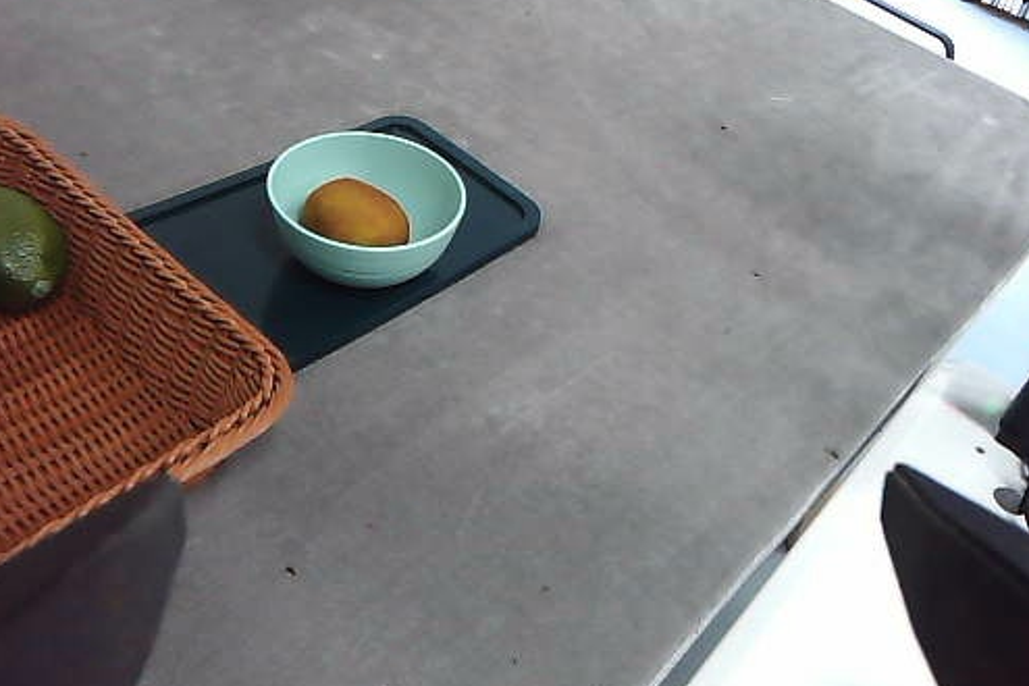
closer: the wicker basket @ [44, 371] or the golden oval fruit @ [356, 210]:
The wicker basket
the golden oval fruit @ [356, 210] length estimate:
6.5 cm
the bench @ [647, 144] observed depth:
78.8 cm
